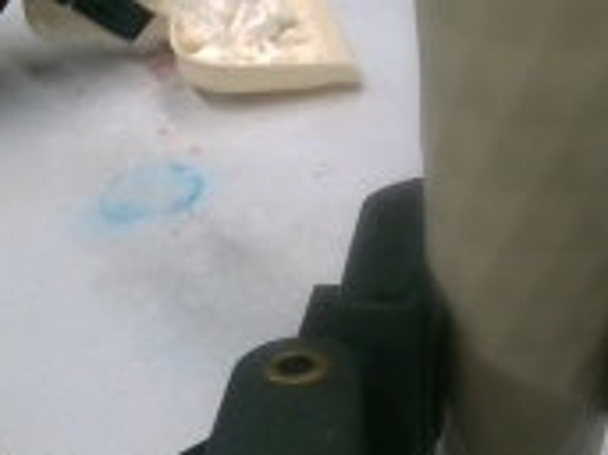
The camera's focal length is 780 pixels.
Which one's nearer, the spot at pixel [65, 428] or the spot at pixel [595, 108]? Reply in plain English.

Going with the spot at pixel [595, 108].

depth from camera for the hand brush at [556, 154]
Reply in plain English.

It's 66 mm away.

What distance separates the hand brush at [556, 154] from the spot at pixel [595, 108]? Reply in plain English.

Best guess: 5 mm.

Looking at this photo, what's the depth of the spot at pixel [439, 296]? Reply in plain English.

84 mm or so.

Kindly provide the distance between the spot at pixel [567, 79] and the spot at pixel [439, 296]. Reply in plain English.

approx 31 mm

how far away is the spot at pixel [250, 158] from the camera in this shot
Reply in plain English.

Roughly 414 mm from the viewpoint.

